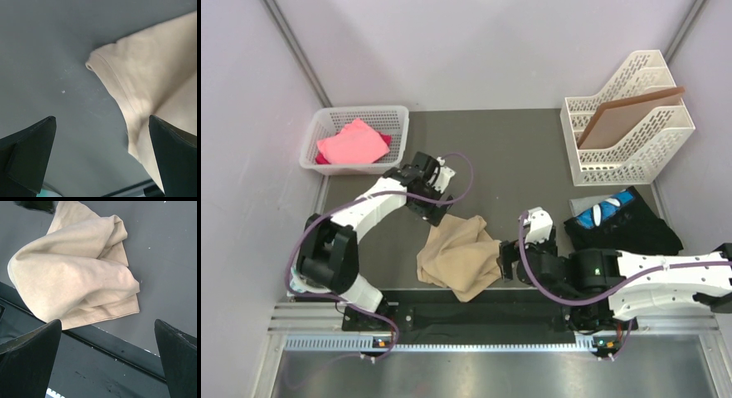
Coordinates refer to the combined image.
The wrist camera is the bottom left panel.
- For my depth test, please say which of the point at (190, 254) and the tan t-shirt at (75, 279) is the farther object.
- The point at (190, 254), it's more distant.
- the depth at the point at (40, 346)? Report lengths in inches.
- It's 4in away.
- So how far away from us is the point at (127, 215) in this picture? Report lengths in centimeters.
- 35cm or so.
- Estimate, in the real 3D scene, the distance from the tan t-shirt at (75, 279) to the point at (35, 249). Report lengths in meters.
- Best guess: 0.09m.
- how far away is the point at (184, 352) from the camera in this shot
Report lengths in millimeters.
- Roughly 87mm from the viewpoint.
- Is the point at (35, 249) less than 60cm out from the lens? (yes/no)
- Yes.
